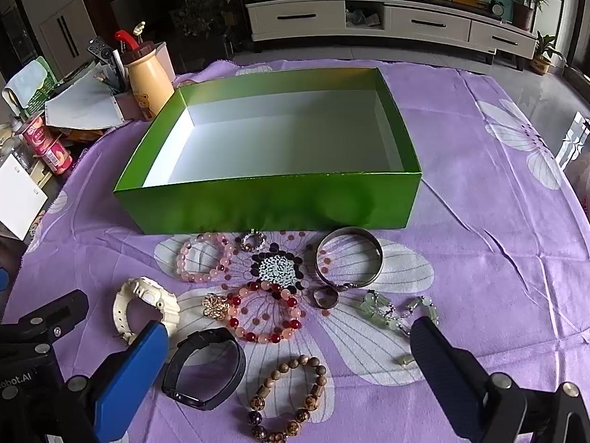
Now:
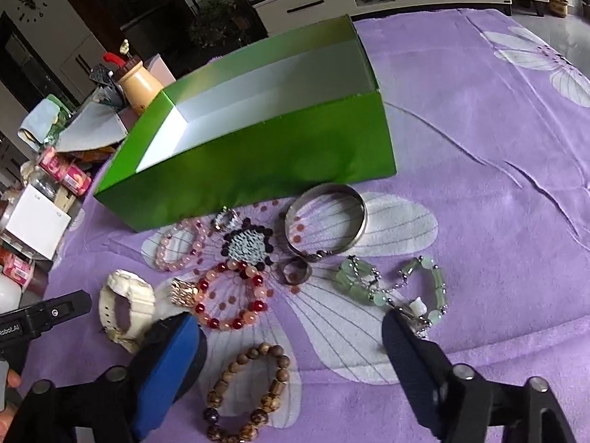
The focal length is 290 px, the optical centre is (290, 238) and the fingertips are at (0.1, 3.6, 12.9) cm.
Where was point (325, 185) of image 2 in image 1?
[349, 228]
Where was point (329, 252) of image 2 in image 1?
[354, 285]
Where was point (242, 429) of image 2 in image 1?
[289, 426]
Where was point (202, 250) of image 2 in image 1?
[228, 266]
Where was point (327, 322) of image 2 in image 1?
[353, 339]
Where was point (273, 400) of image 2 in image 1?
[316, 401]
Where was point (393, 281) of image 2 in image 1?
[401, 312]
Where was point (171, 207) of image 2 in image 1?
[188, 217]
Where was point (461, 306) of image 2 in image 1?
[447, 332]
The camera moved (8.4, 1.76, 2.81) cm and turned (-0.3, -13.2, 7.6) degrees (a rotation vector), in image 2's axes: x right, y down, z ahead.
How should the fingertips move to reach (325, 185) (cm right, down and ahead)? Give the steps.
Same point in image 1: (349, 228)
Lens distortion: small
Corrected for the turn = (349, 228) rotated by (0.3, 13.2, -7.6) degrees = (421, 213)
Shift in x = 421 - 325 = 96 px
Pixels from centre = 421 - 290 = 131 px
Depth = (focal length * move right - pixels from centre * move ahead) / shift = (290 * 8.4 - 131 * 2.81) / 96 = (2436 - 368.11) / 96 = 2067.89 / 96 = 21.5 cm
Right of the camera = (x - centre x) * depth / focal length = (325 - 290) * 21.5 / 290 = 2.6 cm
Down from the camera = (y - centre y) * depth / focal length = (185 - 238) * 21.5 / 290 = -3.9 cm
Offset = (right, down, depth) - fingertips = (2.6, -3.9, 21.5) - (0.1, 3.6, 12.9) = (2.5, -7.5, 8.6) cm
Between the fingers? no
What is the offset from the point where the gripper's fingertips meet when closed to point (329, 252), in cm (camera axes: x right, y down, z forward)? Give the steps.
Same point in image 1: (354, 285)
Lens distortion: small
Corrected for the turn = (354, 285) rotated by (0.3, 13.2, -7.6) degrees = (435, 273)
Shift in x = 435 - 329 = 106 px
Pixels from centre = 435 - 290 = 145 px
Depth = (focal length * move right - pixels from centre * move ahead) / shift = (290 * 8.4 - 145 * 2.81) / 106 = (2436 - 407.45) / 106 = 2028.55 / 106 = 19.1 cm
Right of the camera = (x - centre x) * depth / focal length = (329 - 290) * 19.1 / 290 = 2.6 cm
Down from the camera = (y - centre y) * depth / focal length = (252 - 238) * 19.1 / 290 = 0.9 cm
Offset = (right, down, depth) - fingertips = (2.6, 0.9, 19.1) - (0.1, 3.6, 12.9) = (2.5, -2.7, 6.2) cm
Between the fingers? no
